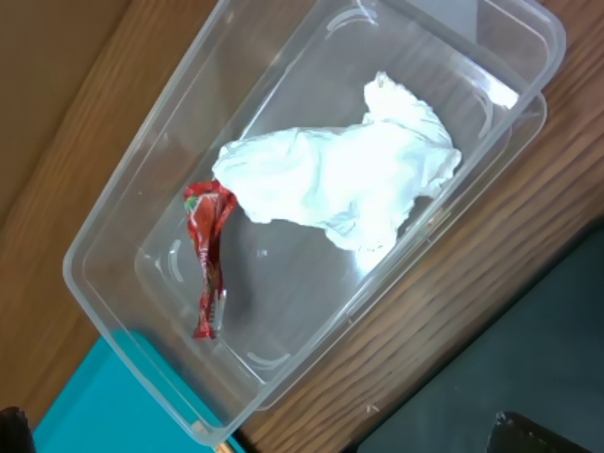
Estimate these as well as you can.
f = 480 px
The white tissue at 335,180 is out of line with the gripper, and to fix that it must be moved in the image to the left.
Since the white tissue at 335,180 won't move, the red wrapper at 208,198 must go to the right in the image to meet it.
